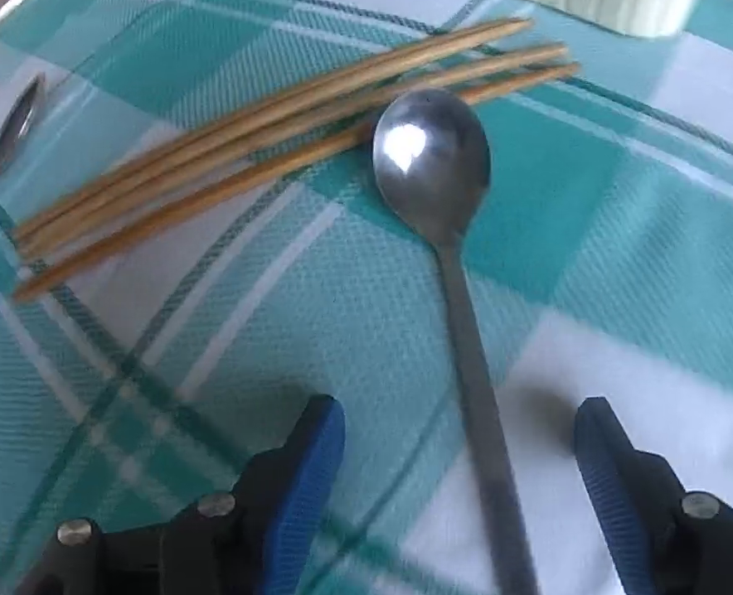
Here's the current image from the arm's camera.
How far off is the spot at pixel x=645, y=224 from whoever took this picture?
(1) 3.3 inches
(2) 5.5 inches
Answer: (2) 5.5 inches
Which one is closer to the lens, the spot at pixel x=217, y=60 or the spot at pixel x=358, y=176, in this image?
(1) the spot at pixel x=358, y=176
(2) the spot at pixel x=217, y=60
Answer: (1) the spot at pixel x=358, y=176
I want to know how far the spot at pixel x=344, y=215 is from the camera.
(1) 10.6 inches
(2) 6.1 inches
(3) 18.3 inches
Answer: (2) 6.1 inches
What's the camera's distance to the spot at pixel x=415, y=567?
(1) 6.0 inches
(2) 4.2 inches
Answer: (2) 4.2 inches
